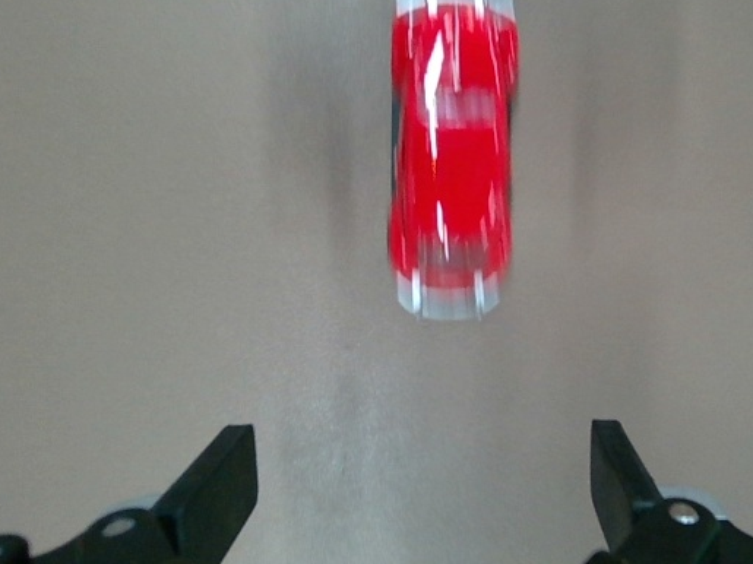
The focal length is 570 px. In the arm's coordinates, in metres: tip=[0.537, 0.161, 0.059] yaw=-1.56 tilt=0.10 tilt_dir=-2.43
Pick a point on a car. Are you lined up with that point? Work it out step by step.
Car: at (455, 37)
Going straight down, the gripper lands at: (426, 348)
Error right in the picture ≈ 0.012 m
Error up in the picture ≈ 0.116 m
Picture right, in the arm's axes = (cos(yaw), sin(yaw)) = (cos(-1.56), sin(-1.56)) = (0.011, -1.000)
Picture up, in the arm's axes = (-sin(yaw), cos(yaw)) = (1.000, 0.011)
Move = error right × picture right + error up × picture up = 0.012 × (0.011, -1.000) + 0.116 × (1.000, 0.011) = (0.116, -0.011) m
Goal = tip + move = (0.537, 0.161) + (0.116, -0.011) = (0.653, 0.150) m
Length of the move = √(0.116² + (-0.011)²) = 0.117 m
Lined up (within 0.02 m)? 0.117 ≥ 0.02, so no
